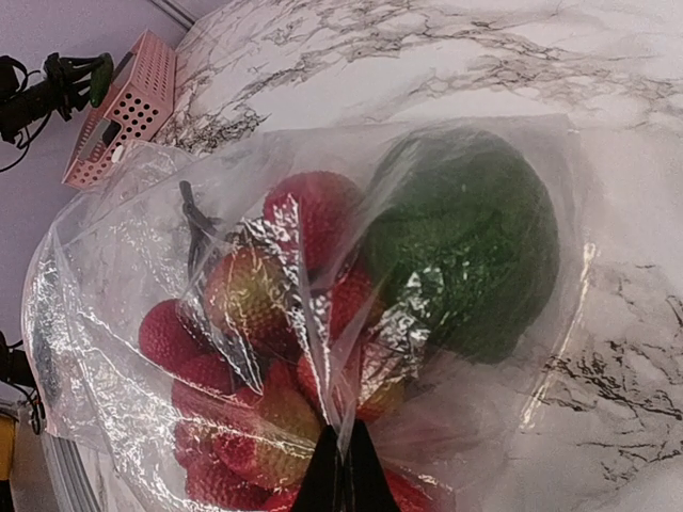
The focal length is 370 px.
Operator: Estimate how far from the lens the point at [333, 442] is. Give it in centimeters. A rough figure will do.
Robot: 8cm
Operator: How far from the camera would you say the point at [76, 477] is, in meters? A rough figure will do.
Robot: 0.31m
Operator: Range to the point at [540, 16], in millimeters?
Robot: 167mm
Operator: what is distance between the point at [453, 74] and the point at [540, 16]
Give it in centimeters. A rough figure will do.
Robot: 7cm
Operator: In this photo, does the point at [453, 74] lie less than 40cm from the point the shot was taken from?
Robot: yes
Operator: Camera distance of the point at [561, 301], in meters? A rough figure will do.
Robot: 0.12m
